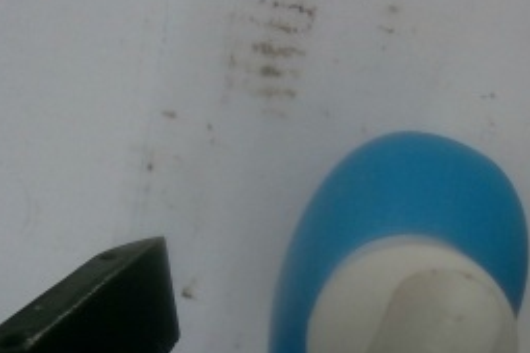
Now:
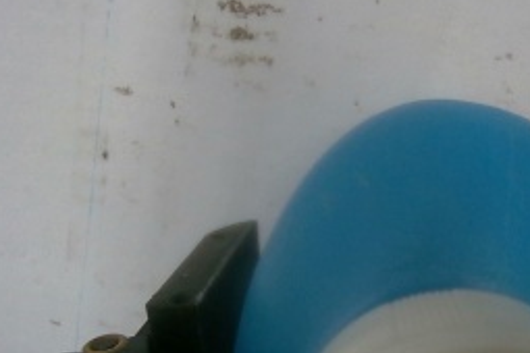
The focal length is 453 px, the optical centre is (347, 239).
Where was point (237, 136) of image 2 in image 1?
[262, 154]
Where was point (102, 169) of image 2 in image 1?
[147, 179]
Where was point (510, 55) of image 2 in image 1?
[493, 94]
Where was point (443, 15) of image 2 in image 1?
[438, 61]
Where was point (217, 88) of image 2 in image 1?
[247, 114]
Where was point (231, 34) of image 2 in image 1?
[262, 71]
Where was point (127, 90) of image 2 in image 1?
[172, 114]
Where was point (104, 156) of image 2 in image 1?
[149, 168]
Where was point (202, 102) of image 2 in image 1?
[234, 126]
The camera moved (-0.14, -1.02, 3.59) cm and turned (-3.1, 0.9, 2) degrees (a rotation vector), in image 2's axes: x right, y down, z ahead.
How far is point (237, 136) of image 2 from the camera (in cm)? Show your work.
In image 1: (262, 154)
Lens distortion: small
Without the rotation = (262, 154) rotated by (3.1, -0.9, -2) degrees = (250, 131)
Parallax in x = 250 − 237 = 13 px
Pixels from centre = 250 − 347 = -97 px
Depth = (focal length × move right − pixels from centre × move ahead) / parallax = (453 × (-0.14) − (-97) × 3.59) / 13 = (-63.42 − (-348.23)) / 13 = 284.81 / 13 = 21.9 cm
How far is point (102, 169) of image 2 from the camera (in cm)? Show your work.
In image 1: (147, 179)
Lens distortion: small
Without the rotation = (147, 179) rotated by (3.1, -0.9, -2) degrees = (134, 161)
Parallax in x = 134 − 102 = 32 px
Pixels from centre = 134 − 347 = -213 px
Depth = (focal length × move right − pixels from centre × move ahead) / parallax = (453 × (-0.14) − (-213) × 3.59) / 32 = (-63.42 − (-764.67)) / 32 = 701.25 / 32 = 21.9 cm
